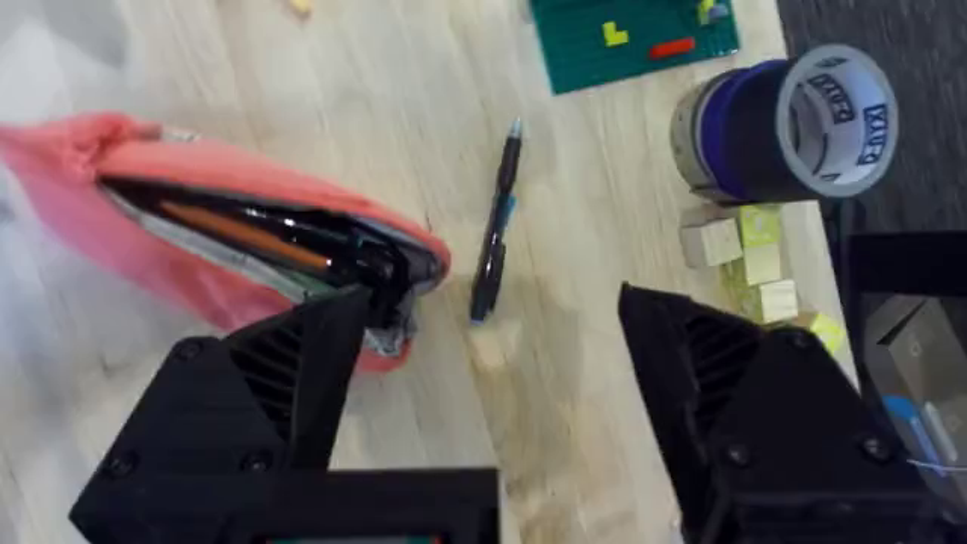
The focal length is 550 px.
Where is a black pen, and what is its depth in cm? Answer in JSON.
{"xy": [491, 251], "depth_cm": 38.0}
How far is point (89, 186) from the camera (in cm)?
24.1
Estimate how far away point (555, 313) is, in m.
0.40
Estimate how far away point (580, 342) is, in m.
0.41
